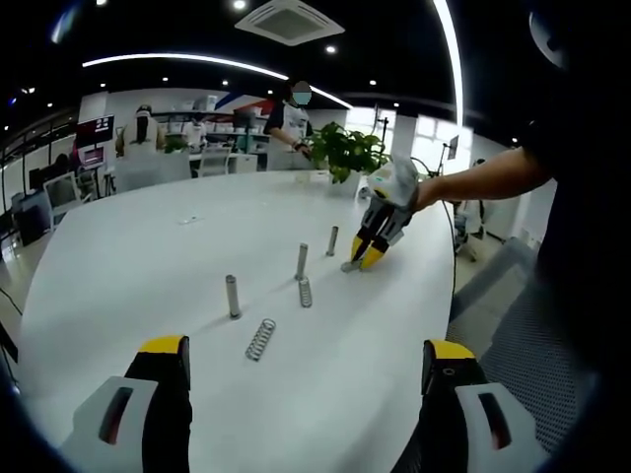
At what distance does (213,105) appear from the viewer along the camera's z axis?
3.680 metres

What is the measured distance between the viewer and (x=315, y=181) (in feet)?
3.839

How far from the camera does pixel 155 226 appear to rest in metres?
0.408

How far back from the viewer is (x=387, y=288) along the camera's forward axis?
12.72 inches

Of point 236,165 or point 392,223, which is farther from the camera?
point 236,165

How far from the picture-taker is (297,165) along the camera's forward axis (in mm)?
1574

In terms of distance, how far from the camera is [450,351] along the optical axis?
7.9 cm

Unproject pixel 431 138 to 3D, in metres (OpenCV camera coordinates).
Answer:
(2.878, -2.573, 4.001)

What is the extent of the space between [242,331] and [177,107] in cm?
511.3

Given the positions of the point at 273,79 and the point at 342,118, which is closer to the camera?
the point at 273,79

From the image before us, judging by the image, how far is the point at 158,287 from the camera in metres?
0.239

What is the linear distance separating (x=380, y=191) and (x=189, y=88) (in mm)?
5265

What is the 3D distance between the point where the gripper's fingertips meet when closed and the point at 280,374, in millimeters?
92

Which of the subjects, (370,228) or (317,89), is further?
(317,89)

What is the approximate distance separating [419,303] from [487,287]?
136 mm

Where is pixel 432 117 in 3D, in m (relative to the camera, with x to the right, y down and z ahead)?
(2.901, -3.075, 3.766)

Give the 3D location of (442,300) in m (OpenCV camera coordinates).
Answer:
(0.223, 0.096, 0.302)

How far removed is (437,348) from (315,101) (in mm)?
6651

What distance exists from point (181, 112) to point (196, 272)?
4.904 m

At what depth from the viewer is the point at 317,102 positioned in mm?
5175

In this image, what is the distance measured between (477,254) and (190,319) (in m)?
3.859

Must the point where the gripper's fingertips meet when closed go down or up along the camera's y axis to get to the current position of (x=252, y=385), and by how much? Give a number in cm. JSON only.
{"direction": "down", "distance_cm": 7.1}

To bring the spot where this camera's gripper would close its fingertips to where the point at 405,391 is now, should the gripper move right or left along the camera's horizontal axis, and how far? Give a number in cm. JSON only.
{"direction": "right", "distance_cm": 9.0}

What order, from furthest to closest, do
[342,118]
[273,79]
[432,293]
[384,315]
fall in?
[342,118] > [273,79] > [432,293] > [384,315]

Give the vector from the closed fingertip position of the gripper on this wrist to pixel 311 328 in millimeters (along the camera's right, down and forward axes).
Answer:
(-6, 40, 116)

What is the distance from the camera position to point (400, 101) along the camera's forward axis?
3950 mm

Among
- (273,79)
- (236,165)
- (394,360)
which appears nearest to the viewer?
(394,360)
